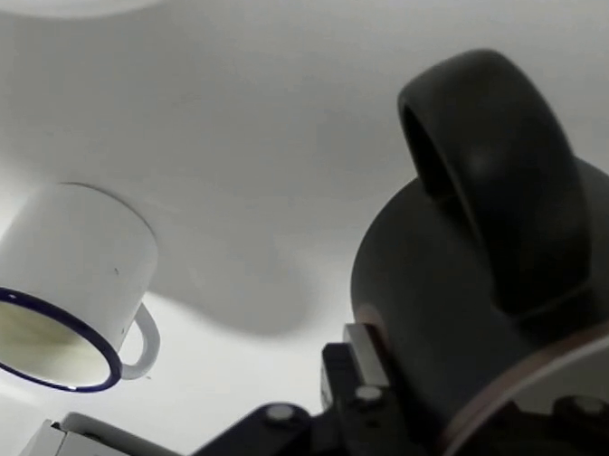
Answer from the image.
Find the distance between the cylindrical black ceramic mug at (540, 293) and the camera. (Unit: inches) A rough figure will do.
~5 inches
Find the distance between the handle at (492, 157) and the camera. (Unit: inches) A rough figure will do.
~4 inches
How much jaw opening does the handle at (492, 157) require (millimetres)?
~21 millimetres
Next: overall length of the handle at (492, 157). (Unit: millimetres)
~49 millimetres
